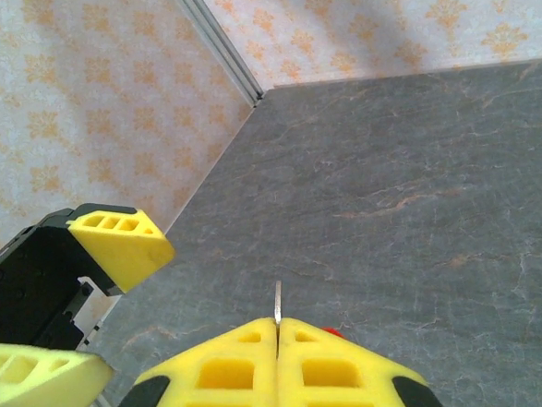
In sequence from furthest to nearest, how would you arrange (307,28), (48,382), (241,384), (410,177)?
(307,28), (410,177), (48,382), (241,384)

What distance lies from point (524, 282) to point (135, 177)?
69.7cm

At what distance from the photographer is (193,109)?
843 mm

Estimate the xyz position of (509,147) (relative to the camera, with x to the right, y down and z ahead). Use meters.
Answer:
(0.307, -0.073, 0.454)

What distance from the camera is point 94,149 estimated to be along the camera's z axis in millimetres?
705

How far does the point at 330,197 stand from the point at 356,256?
12.2 cm

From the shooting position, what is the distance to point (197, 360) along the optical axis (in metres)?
0.071

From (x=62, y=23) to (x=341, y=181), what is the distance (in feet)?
1.833

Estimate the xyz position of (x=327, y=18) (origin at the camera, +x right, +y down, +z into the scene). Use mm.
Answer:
(104, -341, 659)

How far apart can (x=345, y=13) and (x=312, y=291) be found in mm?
482

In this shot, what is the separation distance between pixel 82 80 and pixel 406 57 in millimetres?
594

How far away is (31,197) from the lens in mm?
643

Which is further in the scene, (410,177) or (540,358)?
(410,177)

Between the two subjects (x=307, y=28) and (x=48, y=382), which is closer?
(x=48, y=382)

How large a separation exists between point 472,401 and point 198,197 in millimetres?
587

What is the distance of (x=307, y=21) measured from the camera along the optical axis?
2.254ft

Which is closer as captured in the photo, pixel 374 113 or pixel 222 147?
pixel 374 113

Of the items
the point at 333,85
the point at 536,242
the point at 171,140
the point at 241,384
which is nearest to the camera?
the point at 241,384

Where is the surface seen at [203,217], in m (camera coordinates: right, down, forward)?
(-0.132, 0.027, 0.710)

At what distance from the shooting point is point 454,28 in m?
0.548

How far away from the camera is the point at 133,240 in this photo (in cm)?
21.0

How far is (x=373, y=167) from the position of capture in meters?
0.557

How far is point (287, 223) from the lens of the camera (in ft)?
1.900
